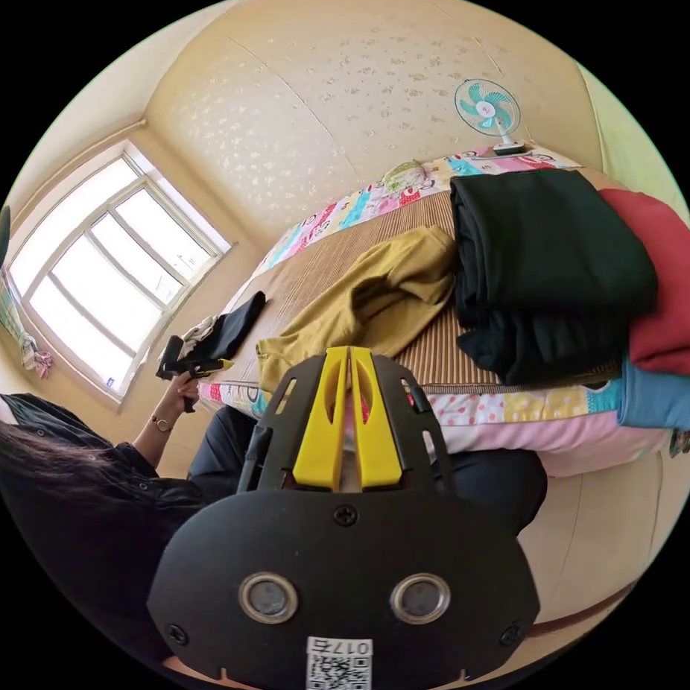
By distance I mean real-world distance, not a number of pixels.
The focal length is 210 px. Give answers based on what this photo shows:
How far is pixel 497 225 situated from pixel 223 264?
237.2 centimetres

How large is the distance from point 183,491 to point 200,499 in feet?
0.144

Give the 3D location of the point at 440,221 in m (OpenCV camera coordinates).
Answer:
(0.307, -0.400, 0.566)

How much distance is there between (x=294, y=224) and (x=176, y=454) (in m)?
2.528

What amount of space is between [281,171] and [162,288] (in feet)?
5.235

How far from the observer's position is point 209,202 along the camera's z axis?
1699mm

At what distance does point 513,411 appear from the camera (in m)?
0.211

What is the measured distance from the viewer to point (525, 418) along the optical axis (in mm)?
197

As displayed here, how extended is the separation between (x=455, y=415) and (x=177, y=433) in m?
2.151

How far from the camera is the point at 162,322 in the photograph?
1481 millimetres

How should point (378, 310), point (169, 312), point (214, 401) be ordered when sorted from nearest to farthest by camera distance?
point (378, 310) → point (214, 401) → point (169, 312)

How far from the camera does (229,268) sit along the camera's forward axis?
195.3 cm

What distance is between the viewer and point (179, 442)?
142.2 centimetres

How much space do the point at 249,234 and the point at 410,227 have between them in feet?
7.115

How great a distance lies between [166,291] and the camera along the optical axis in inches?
62.95

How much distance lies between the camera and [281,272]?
1123 mm

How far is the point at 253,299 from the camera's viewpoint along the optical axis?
88.7 cm

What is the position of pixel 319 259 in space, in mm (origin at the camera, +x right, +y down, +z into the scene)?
(-116, -386, 896)

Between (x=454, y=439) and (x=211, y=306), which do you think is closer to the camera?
(x=454, y=439)

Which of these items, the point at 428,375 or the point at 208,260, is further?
the point at 208,260

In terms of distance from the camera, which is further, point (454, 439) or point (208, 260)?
point (208, 260)

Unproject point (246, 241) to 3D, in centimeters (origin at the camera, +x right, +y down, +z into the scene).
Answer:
(-112.5, -119.0, 207.3)

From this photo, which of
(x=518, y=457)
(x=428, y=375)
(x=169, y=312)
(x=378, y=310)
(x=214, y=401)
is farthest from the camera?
(x=169, y=312)
